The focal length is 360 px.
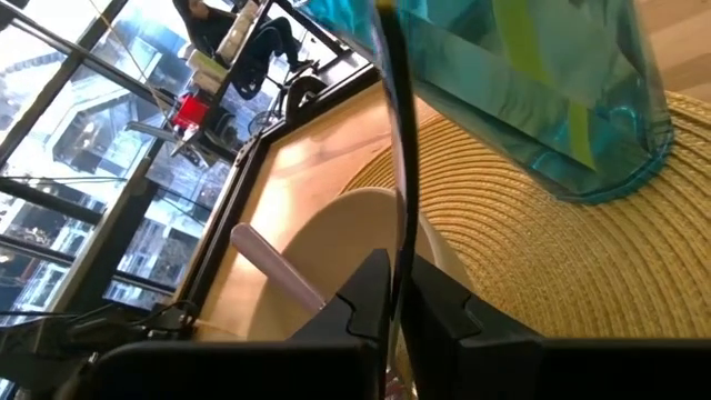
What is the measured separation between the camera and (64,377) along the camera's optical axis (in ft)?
1.335

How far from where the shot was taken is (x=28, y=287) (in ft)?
8.883

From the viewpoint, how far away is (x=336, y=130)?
460mm

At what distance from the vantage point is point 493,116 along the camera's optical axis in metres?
0.131

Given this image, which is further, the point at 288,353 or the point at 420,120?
the point at 420,120

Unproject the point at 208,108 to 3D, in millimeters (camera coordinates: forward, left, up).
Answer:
(2104, 906, 535)

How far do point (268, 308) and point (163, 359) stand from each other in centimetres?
20.3

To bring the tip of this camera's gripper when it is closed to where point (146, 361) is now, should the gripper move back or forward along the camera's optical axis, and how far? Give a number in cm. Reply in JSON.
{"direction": "back", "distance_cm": 7.4}

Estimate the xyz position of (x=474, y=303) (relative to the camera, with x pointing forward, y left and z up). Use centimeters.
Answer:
(7.0, -2.2, -2.0)

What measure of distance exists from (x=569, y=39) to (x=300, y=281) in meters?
0.179

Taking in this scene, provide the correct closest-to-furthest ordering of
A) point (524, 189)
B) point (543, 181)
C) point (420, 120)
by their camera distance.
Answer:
point (543, 181) < point (524, 189) < point (420, 120)

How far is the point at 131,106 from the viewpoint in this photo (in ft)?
10.193

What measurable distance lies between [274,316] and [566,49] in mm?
204

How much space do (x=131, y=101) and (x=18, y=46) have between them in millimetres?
774

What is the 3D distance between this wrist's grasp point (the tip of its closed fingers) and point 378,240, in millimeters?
95

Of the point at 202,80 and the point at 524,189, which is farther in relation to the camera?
the point at 202,80

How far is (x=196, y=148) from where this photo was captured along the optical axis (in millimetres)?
2433

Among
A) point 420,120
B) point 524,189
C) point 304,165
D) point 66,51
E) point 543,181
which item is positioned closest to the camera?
point 543,181

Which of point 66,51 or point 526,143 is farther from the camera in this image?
point 66,51

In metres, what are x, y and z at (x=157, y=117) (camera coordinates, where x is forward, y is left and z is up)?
(3.214, 1.847, 0.739)

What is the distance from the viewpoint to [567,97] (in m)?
0.126

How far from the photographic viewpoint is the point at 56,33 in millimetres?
2811

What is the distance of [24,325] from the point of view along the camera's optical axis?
0.416 m

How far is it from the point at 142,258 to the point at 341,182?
3.280 metres

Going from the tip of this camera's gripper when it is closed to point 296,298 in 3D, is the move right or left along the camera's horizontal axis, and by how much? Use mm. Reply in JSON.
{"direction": "left", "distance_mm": 51}

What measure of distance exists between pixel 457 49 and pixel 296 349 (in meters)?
0.104

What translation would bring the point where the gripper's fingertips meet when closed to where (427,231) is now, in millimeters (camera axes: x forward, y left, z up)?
(40, -16, 5)
